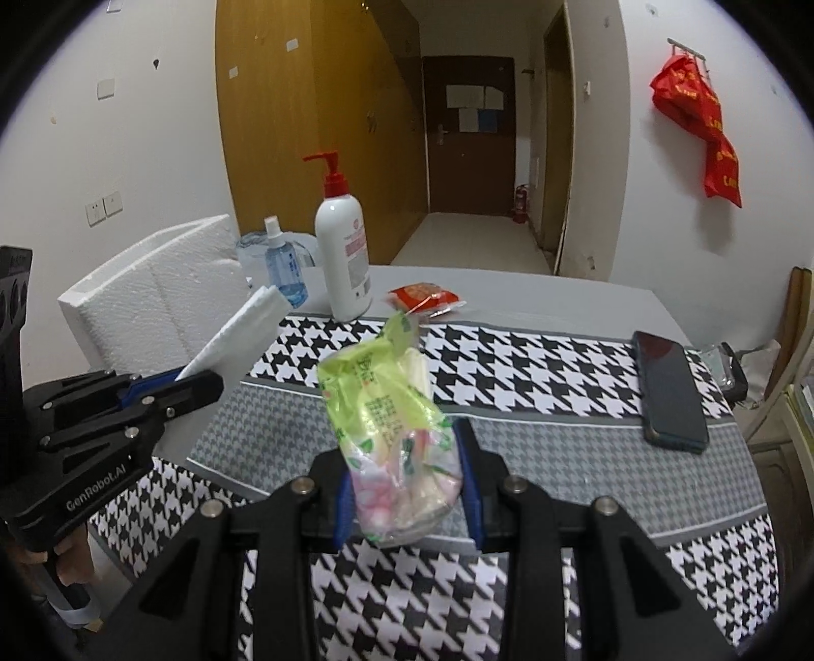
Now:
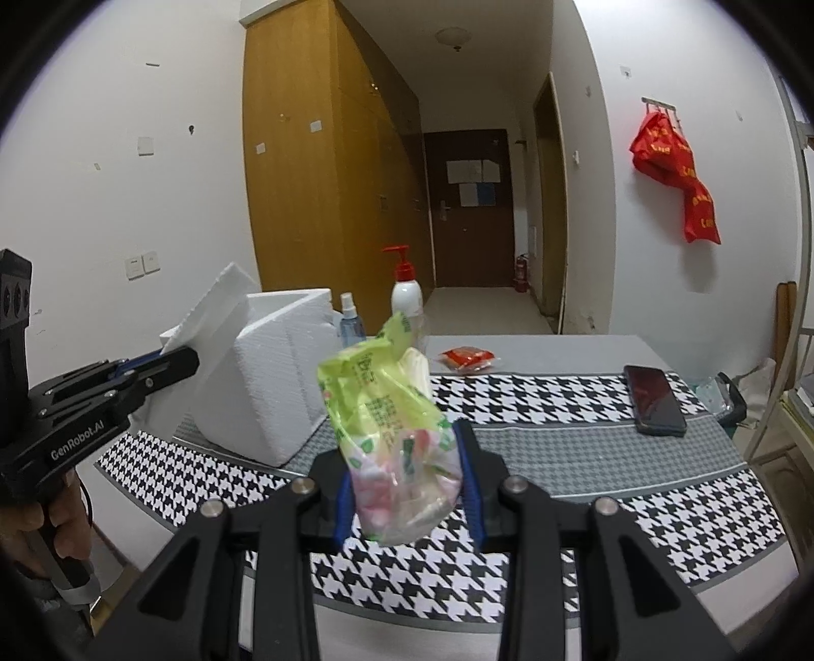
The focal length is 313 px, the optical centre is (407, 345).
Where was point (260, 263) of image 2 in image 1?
[233, 186]
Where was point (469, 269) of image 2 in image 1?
[465, 195]
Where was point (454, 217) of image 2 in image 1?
[452, 141]
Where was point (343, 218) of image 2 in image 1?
[321, 138]
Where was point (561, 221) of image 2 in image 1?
[566, 155]
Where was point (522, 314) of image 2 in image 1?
[519, 246]
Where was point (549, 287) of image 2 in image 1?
[548, 221]
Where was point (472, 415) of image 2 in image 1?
hidden
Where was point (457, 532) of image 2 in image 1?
[347, 578]
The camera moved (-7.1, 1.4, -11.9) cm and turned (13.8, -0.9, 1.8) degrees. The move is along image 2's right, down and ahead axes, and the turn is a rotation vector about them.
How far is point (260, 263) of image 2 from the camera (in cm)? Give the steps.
Match in image 1: (233, 186)
Lens distortion: too large to triangulate
Depth by eye ≈ 161.9 cm
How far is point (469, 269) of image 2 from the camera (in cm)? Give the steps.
Match in image 1: (465, 195)
Lens distortion: too large to triangulate
Depth by eye ≈ 385.0 cm
